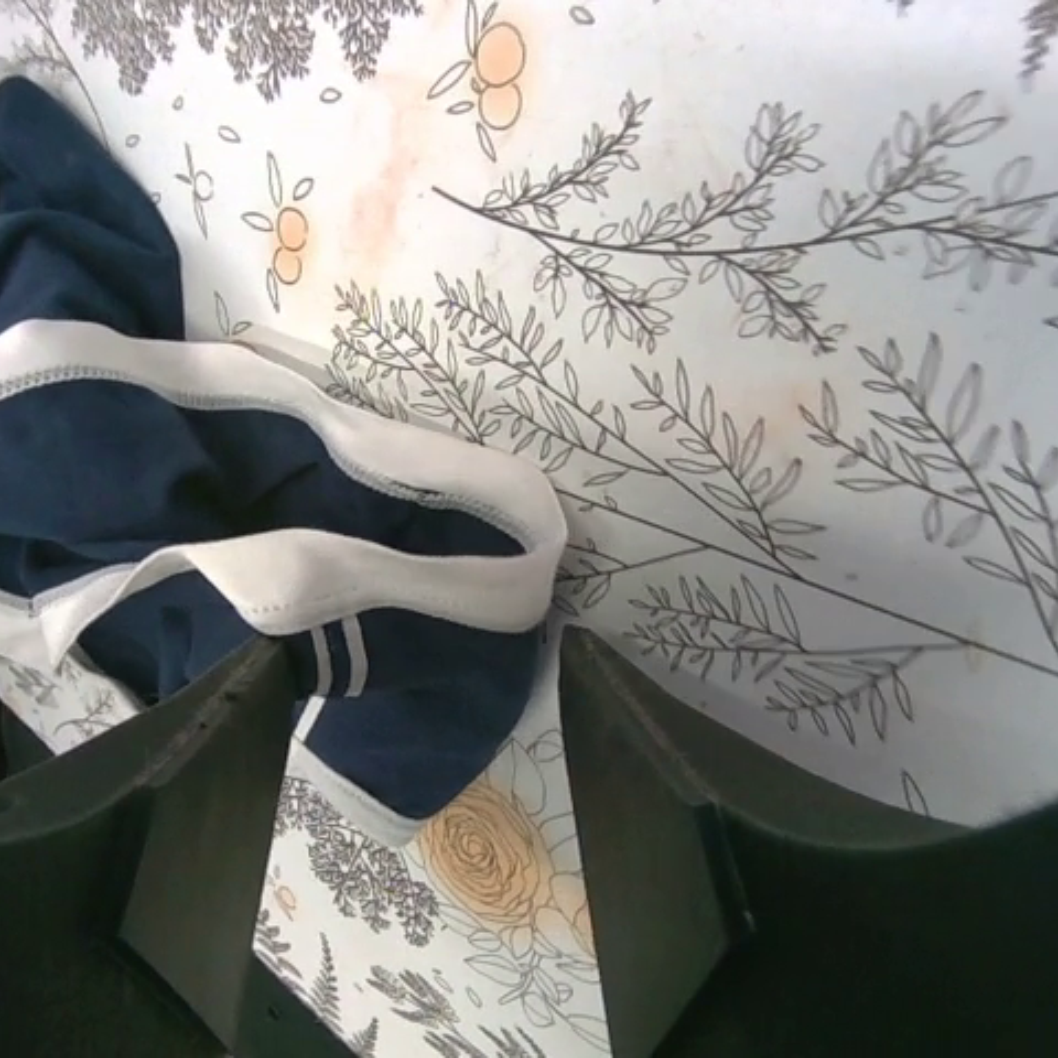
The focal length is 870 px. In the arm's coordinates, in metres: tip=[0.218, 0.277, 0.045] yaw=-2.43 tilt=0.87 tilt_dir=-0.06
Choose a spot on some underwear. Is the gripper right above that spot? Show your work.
Underwear: pixel (58, 474)
Spot straight below the gripper: (436, 644)
Offset right in the image ~ -0.071 m
Offset up in the image ~ 0.025 m
Image right, in the arm's axes = (cos(yaw), sin(yaw)) = (cos(-2.43), sin(-2.43)) = (-0.757, -0.653)
Image up, in the arm's axes = (-sin(yaw), cos(yaw)) = (0.653, -0.757)
Move = offset right * image right + offset up * image up = -0.071 * (-0.757, -0.653) + 0.025 * (0.653, -0.757) = (0.070, 0.027) m
Target = tip + move = (0.218, 0.277) + (0.070, 0.027) = (0.288, 0.304) m
Distance to move = sqrt(0.070**2 + 0.027**2) = 0.075 m
Lined up (within 0.02 m)? 0.075 >= 0.02, so no
